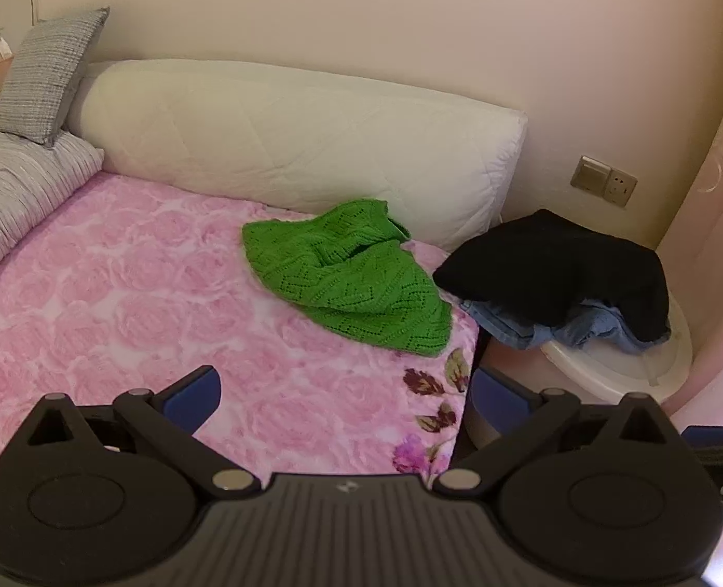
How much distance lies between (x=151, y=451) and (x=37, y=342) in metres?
0.642

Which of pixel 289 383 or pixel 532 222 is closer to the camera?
pixel 289 383

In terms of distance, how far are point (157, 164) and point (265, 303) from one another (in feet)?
1.502

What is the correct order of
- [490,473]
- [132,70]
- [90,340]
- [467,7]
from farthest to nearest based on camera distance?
[132,70] → [467,7] → [90,340] → [490,473]

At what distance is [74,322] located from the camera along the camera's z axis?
1.699 feet

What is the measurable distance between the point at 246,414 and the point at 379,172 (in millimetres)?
462

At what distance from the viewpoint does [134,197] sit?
74.7cm

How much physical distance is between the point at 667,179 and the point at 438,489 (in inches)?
38.86

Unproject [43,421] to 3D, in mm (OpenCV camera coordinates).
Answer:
(-76, 32, 66)

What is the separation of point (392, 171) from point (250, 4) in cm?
49.3

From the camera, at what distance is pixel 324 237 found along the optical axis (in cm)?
62.4

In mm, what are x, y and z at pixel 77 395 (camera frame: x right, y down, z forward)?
(-409, 154, 439)

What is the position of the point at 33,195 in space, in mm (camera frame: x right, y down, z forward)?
(-689, -199, 580)

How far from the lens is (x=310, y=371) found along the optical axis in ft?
1.720

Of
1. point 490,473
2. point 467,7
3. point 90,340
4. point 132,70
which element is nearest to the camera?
point 490,473

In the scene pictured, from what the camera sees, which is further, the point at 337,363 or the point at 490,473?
the point at 337,363

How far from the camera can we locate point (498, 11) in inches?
22.34

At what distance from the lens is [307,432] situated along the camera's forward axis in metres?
0.461

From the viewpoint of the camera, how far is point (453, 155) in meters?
0.654

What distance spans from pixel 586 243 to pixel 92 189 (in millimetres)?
1060

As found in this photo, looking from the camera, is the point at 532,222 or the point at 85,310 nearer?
the point at 85,310

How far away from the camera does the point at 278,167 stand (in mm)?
700

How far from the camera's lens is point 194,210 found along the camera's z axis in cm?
73.3
